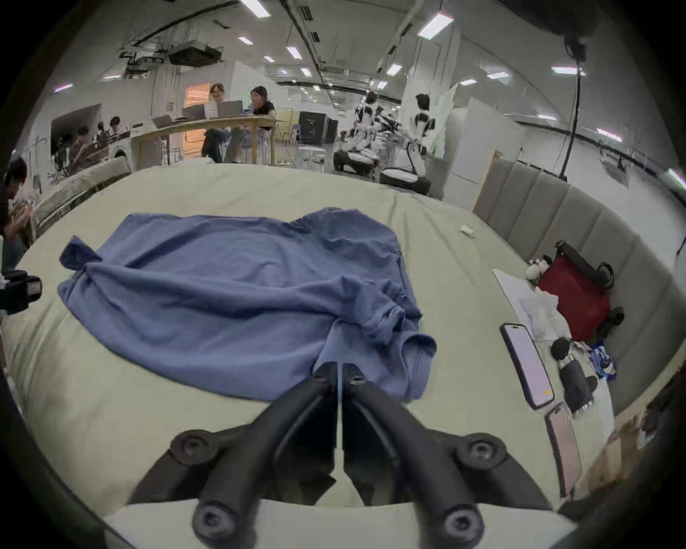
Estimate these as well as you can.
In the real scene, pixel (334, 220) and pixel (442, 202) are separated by 770 millimeters, point to point.
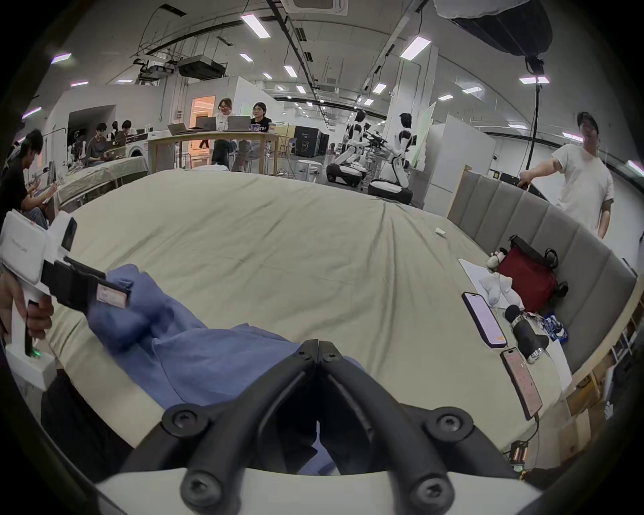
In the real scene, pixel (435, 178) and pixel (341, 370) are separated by 3314 millimeters, point to point.
